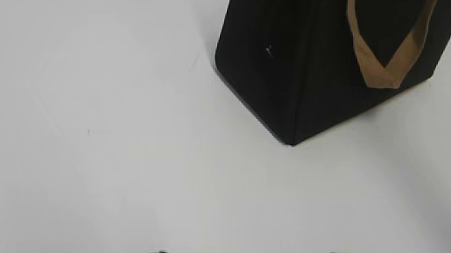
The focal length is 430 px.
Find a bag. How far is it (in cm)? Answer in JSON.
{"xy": [309, 53], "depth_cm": 39.2}
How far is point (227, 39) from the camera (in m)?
0.477
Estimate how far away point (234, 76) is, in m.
0.488
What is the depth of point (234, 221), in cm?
39.6
